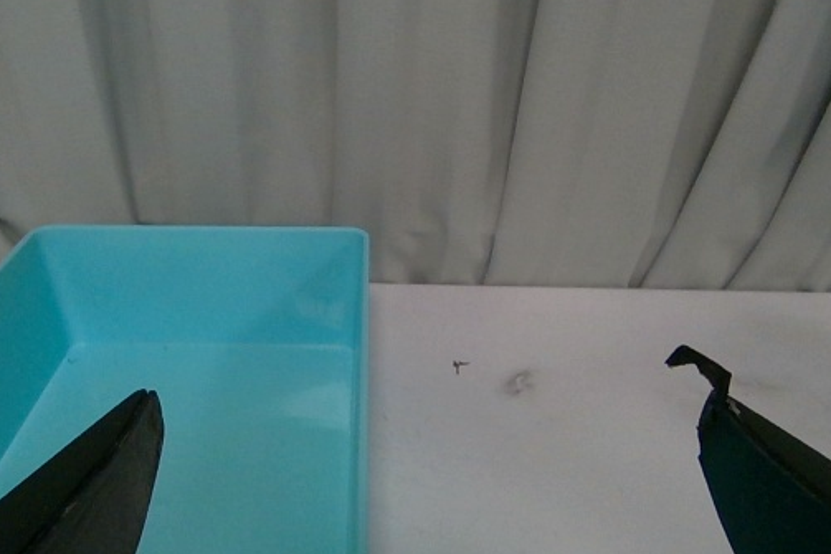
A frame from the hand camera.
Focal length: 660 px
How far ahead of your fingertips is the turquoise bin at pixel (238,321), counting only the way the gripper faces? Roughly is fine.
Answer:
13 in
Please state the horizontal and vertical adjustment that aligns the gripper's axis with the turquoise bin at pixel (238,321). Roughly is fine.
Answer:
Left 4 in / down 9 in
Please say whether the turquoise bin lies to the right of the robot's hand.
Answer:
No
